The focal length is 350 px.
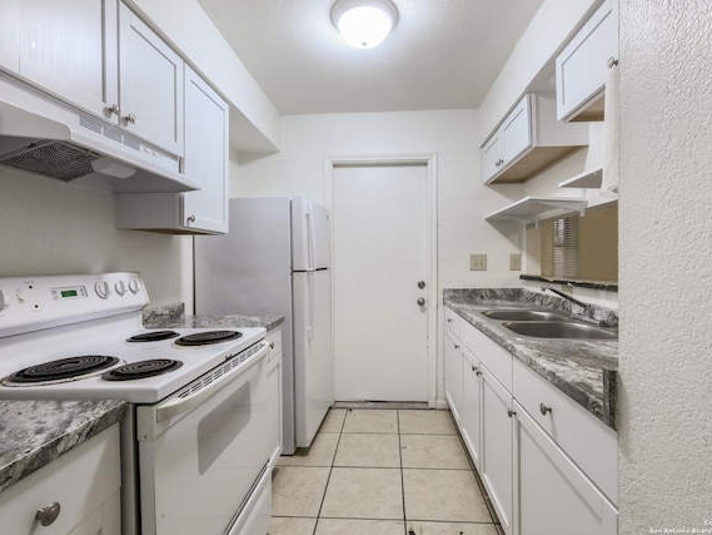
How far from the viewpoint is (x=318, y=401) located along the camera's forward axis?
2.37m

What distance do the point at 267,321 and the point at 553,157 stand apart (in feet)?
6.29

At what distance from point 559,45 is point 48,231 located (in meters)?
2.15

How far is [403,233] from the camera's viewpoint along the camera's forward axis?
112 inches

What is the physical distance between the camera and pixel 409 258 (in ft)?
9.37

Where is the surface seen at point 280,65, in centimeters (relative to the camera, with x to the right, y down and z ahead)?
(-46, -125, 216)

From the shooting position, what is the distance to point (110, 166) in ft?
3.63

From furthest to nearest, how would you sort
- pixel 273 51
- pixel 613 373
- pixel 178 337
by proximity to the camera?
1. pixel 273 51
2. pixel 178 337
3. pixel 613 373

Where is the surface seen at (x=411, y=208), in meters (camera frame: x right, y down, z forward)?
(0.45, -0.48, 2.85)

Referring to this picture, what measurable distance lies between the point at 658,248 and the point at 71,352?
5.19ft

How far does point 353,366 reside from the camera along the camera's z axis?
114 inches

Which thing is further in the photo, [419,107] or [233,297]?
[419,107]

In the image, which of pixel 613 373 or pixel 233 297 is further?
pixel 233 297

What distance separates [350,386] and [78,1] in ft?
8.82

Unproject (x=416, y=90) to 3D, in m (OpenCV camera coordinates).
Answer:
(0.43, -1.25, 2.47)

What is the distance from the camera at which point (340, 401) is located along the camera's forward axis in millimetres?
2900

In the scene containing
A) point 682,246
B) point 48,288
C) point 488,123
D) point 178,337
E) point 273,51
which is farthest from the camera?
point 488,123

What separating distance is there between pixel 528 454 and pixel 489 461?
1.63ft

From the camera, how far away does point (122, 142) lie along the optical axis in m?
1.17

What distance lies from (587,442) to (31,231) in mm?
1739

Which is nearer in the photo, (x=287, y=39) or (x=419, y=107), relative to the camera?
(x=287, y=39)

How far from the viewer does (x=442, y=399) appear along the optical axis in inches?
110

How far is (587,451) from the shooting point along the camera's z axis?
793mm
